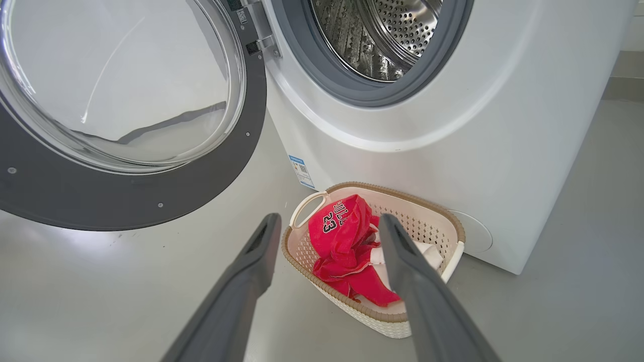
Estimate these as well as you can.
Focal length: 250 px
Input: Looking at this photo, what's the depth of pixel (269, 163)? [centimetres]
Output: 102.9 cm
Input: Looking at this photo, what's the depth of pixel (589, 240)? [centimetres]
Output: 45.4 cm
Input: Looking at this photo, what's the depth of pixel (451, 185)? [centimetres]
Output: 40.9 cm
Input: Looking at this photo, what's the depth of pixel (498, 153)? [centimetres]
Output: 32.2 cm
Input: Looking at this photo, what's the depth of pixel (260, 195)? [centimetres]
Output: 87.5 cm
